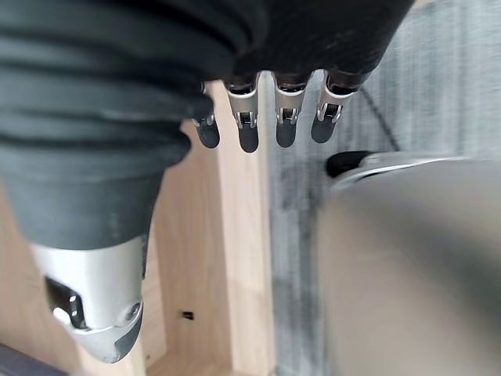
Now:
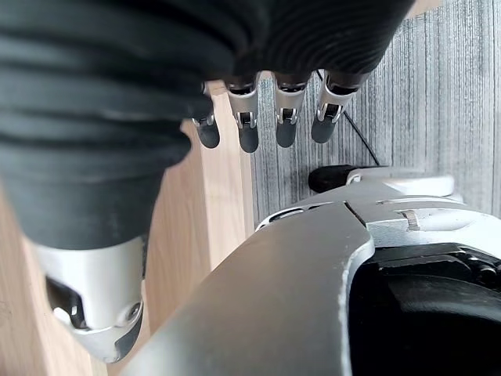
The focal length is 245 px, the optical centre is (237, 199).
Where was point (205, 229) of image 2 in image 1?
[220, 215]
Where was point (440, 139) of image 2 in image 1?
[463, 126]
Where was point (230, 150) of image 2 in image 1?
hidden
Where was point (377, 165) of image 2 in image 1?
[397, 152]
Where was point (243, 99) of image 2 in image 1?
on the gripper
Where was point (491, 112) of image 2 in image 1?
out of view
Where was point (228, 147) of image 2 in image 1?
hidden
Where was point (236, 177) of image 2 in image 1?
[252, 163]
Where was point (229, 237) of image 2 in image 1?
[244, 224]
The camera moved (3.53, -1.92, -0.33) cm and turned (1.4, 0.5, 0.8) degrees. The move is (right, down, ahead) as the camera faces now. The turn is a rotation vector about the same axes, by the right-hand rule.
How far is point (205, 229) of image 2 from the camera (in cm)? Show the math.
Match in image 1: (220, 215)
Lens distortion: small
With the camera's turn undone = (220, 215) rotated by (-1.4, -0.5, -0.8) degrees = (218, 221)
Shift in x = 218 - 205 = 13 px
Pixels from centre = 218 - 237 = -19 px
Depth = (focal length × move right - pixels from centre × move ahead) / shift = (245 × 3.53 - (-19) × (-0.33)) / 13 = (864.85 - 6.27) / 13 = 858.58 / 13 = 66.0 cm
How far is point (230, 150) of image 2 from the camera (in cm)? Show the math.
Match in image 1: hidden, so can't triangulate
Depth ≈ 62.6 cm
